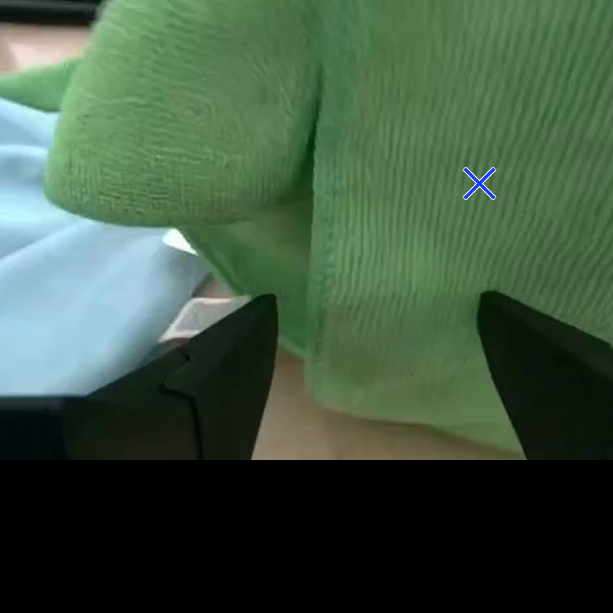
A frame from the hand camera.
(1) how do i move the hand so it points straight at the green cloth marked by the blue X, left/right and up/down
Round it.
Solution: 2 centimetres right; 3 centimetres up
